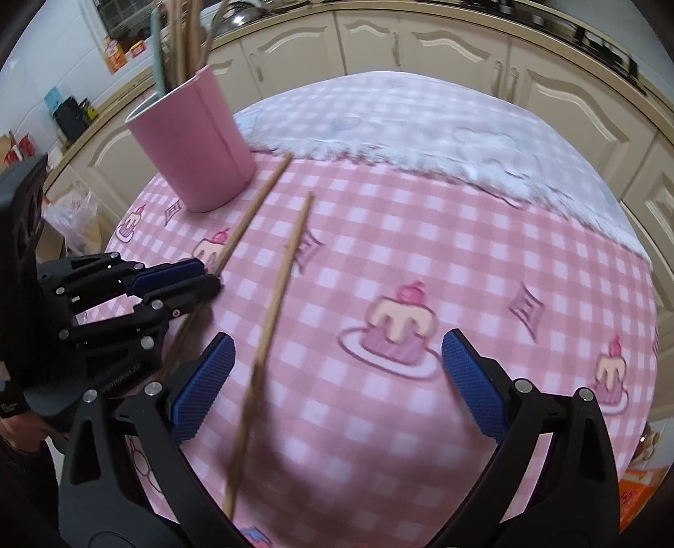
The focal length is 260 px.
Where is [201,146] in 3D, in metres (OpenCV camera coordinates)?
(-0.102, -0.084, 0.160)

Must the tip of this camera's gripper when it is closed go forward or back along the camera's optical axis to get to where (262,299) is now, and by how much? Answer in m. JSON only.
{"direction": "forward", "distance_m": 0.024}

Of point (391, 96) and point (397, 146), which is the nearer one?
point (397, 146)

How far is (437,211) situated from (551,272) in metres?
0.090

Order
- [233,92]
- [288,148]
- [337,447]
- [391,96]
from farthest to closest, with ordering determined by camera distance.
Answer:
1. [233,92]
2. [391,96]
3. [288,148]
4. [337,447]

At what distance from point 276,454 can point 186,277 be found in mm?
128

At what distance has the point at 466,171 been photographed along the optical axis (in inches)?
6.73

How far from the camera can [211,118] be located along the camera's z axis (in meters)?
0.153

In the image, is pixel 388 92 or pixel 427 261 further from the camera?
pixel 388 92

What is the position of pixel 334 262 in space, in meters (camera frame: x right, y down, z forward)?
(-0.003, 0.002, 0.158)

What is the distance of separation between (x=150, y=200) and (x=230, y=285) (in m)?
0.193

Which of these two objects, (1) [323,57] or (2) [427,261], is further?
(1) [323,57]

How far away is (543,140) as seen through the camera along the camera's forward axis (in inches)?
7.21

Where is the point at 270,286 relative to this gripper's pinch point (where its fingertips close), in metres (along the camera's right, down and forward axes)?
(-0.044, -0.020, 0.028)

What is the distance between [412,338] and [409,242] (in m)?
0.059

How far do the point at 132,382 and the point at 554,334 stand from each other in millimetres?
217

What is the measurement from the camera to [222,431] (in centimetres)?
11.4

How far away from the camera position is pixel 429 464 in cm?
9.1

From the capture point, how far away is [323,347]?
133 mm

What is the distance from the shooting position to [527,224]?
146 millimetres

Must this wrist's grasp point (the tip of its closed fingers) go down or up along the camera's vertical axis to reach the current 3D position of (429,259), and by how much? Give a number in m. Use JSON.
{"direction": "up", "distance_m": 0.036}

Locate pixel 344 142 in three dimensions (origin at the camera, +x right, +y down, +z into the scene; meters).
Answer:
(0.004, -0.103, 0.213)

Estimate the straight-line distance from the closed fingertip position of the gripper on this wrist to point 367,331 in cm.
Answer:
1.4

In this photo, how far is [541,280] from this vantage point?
0.410 feet

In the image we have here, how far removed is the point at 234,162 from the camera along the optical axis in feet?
0.627

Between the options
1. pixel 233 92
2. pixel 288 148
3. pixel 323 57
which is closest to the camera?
pixel 288 148

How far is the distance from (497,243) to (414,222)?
0.057 m
